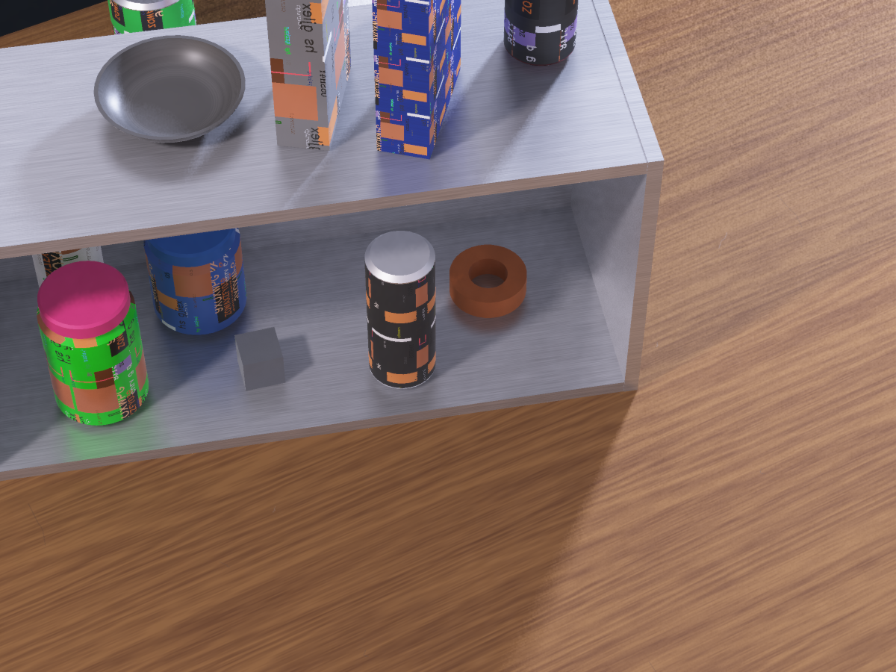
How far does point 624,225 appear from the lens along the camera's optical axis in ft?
5.173

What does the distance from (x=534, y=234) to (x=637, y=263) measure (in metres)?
0.223

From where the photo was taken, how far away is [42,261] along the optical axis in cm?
160.9

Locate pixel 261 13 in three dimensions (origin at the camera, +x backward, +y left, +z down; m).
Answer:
(-1.956, 0.174, -0.301)

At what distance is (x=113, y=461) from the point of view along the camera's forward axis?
1618mm

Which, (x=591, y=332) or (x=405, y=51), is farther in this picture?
(x=591, y=332)

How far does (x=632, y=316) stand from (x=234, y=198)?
0.335m

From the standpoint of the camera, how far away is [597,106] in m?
1.505

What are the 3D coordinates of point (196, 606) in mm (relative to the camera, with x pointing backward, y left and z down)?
(-1539, 184, 199)

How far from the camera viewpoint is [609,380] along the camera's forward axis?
65.38 inches

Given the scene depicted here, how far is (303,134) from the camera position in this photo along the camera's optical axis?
1.466 meters

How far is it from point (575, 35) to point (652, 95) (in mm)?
368

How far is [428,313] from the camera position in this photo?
159.6cm

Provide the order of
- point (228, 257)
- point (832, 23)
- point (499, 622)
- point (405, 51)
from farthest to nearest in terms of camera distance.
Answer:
point (832, 23) → point (228, 257) → point (499, 622) → point (405, 51)

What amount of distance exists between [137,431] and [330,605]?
0.712 ft

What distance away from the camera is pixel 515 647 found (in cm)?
151.7

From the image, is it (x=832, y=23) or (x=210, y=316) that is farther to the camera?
(x=832, y=23)
